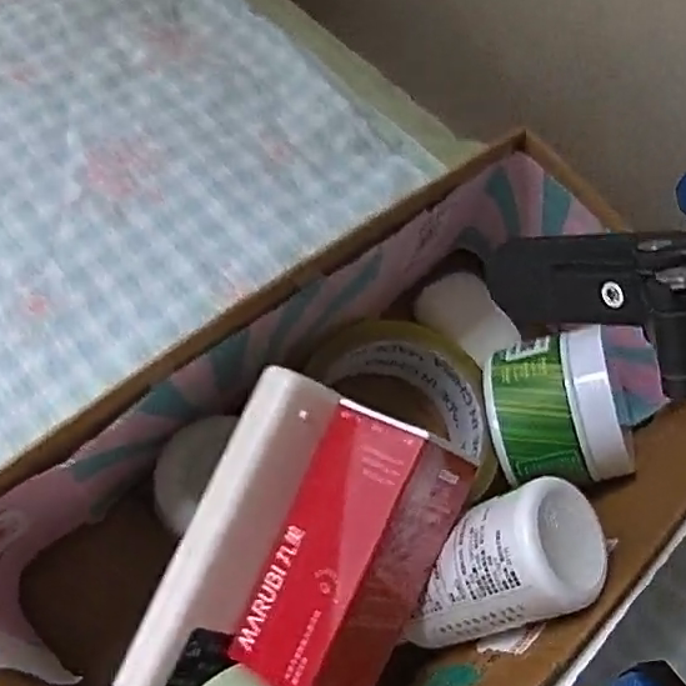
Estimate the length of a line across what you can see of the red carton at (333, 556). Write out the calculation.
Real span ≈ 5.6 cm
Endpoints: (281, 532), (420, 596)
Span in the image = sqrt((420 - 281)^2 + (596 - 532)^2) = 153 px
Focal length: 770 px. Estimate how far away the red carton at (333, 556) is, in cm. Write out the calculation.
Distance from the camera = focal length * real span / span in the image = 770 * 5.6 / 153 = 28.2 cm
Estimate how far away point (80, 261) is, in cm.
37.4
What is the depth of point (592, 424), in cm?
30.6
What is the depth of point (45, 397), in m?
0.348
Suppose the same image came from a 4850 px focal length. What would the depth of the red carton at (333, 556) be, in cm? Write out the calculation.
Distance from the camera = focal length * real span / span in the image = 4850 * 5.6 / 153 = 177.5 cm
